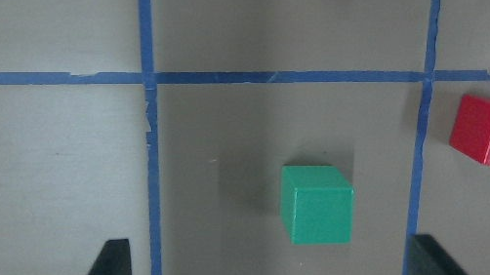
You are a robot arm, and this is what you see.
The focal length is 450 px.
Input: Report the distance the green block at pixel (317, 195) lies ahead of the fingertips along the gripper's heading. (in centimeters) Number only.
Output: 19.1
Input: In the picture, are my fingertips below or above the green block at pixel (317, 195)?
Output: below
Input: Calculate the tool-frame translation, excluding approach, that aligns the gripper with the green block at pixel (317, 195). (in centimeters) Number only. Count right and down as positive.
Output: 5.5, 5.2
